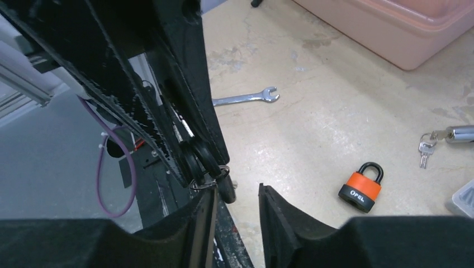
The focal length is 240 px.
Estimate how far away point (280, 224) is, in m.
0.075
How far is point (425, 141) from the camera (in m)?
0.365
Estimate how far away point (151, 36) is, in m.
0.087
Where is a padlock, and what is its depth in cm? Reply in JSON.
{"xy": [361, 189], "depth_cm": 33.8}
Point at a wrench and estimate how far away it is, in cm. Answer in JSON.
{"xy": [262, 96], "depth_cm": 47.5}
